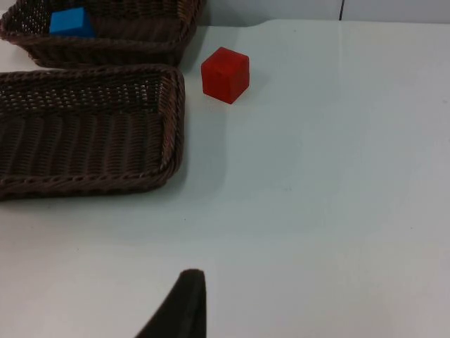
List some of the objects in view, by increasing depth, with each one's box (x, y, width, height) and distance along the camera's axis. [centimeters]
1. dark brown wicker basket: [0, 65, 185, 134]; 55.1 cm
2. red cube: [201, 47, 49, 57]; 55.9 cm
3. blue cube: [49, 7, 46, 30]; 62.2 cm
4. dark brown wicker basket: [0, 0, 205, 68]; 69.5 cm

